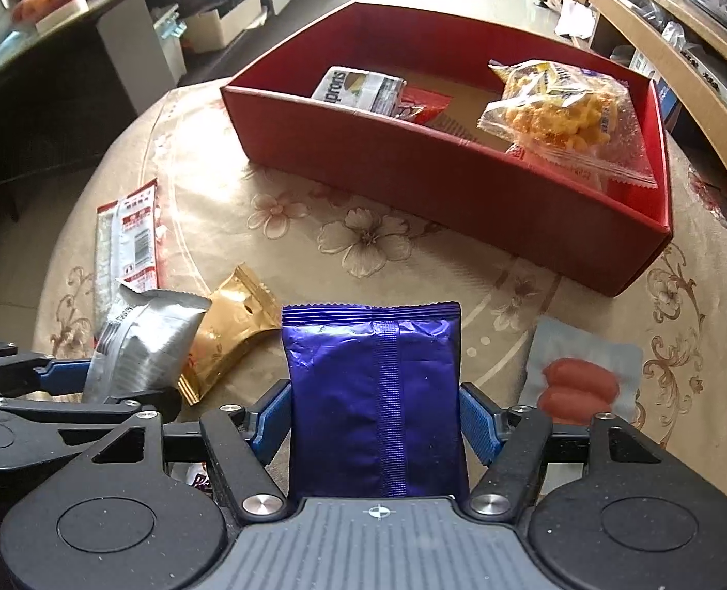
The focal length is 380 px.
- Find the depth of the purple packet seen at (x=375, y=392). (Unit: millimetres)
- Somewhere near 130 mm.
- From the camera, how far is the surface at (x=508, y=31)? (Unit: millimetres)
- Around 245 mm.
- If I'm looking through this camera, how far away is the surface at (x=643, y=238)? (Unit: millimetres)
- I'd estimate 150 mm.
